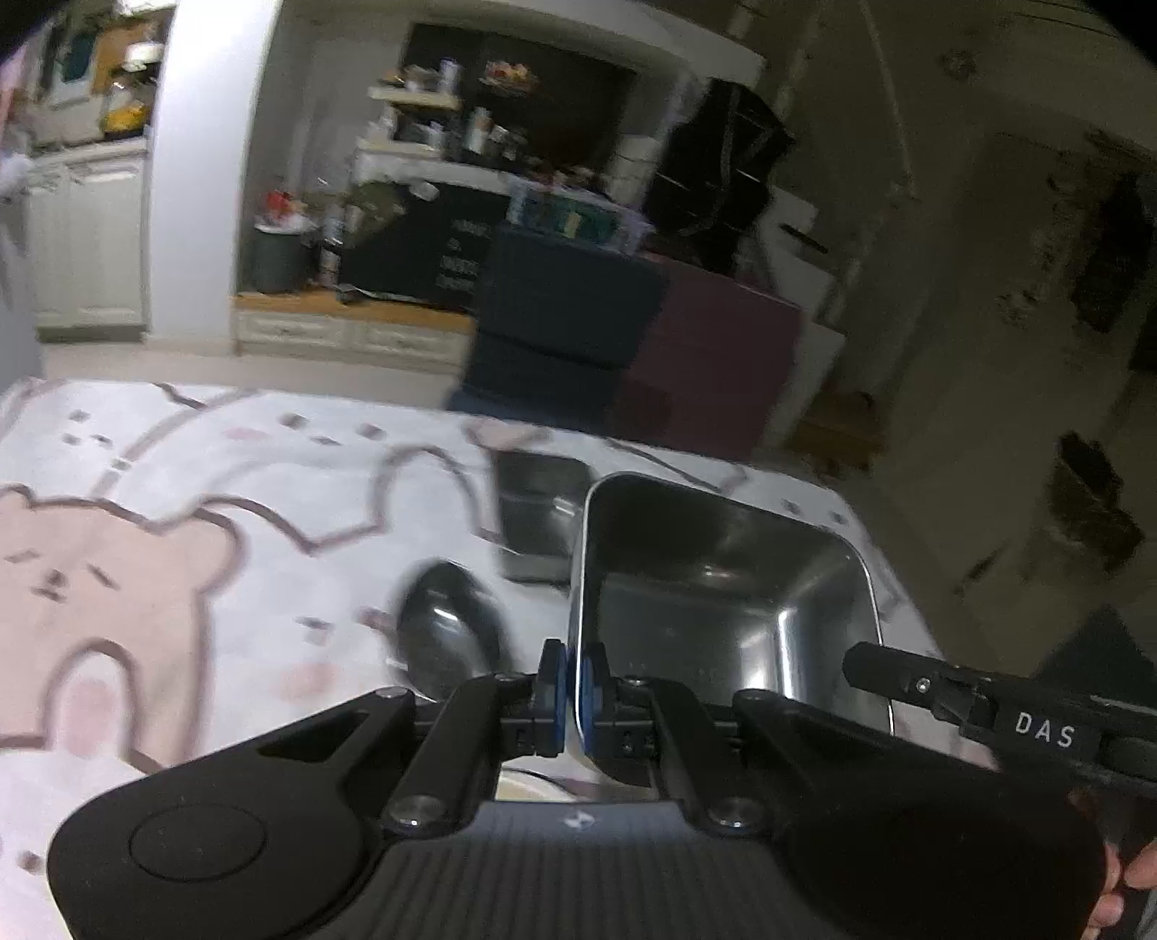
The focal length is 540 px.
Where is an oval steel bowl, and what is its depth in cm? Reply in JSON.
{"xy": [453, 630], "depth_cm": 40.0}
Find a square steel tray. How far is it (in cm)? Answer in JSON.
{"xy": [724, 601], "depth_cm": 21.5}
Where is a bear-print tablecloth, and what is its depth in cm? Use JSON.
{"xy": [181, 550], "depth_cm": 36.2}
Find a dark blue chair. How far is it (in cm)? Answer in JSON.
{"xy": [565, 326], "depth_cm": 116.1}
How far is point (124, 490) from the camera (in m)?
0.374
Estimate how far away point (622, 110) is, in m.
1.772
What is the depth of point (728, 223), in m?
1.763
